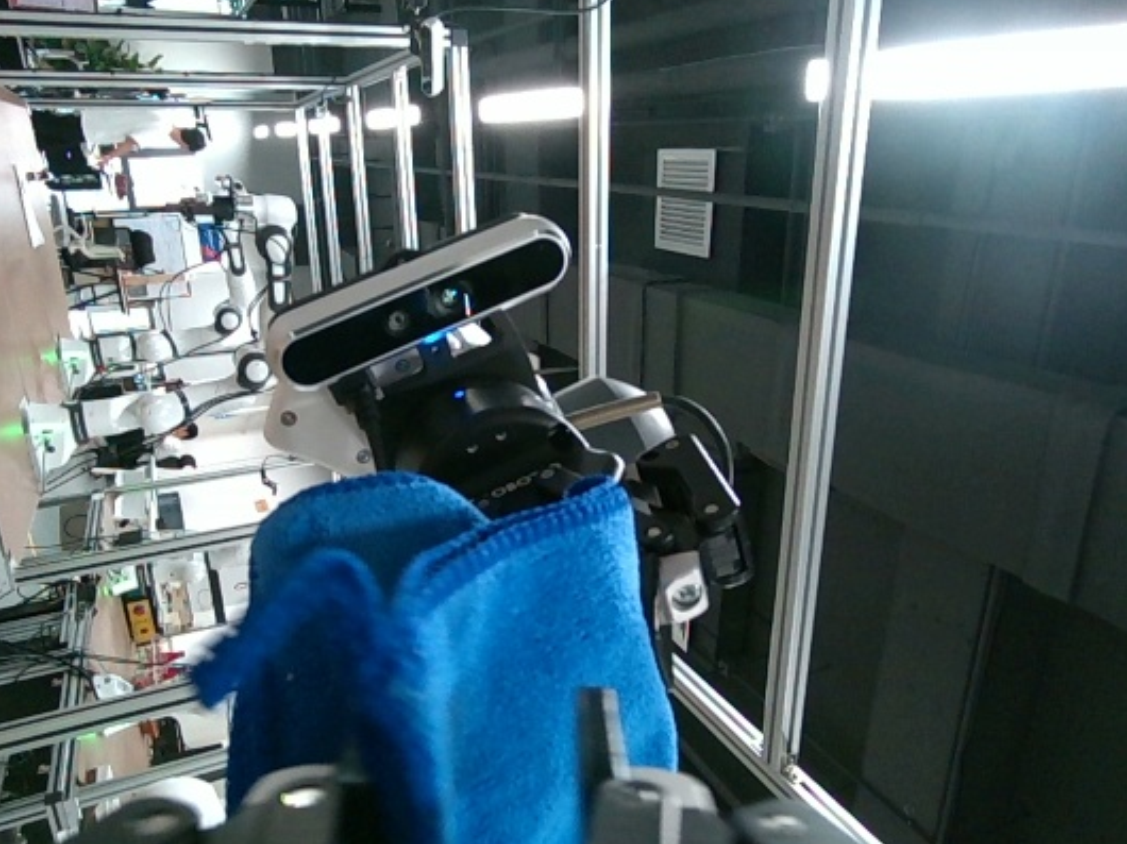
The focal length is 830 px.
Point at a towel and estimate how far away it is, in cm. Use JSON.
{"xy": [422, 634], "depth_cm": 13.4}
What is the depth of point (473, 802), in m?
0.143
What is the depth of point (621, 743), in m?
0.137
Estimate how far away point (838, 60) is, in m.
0.924
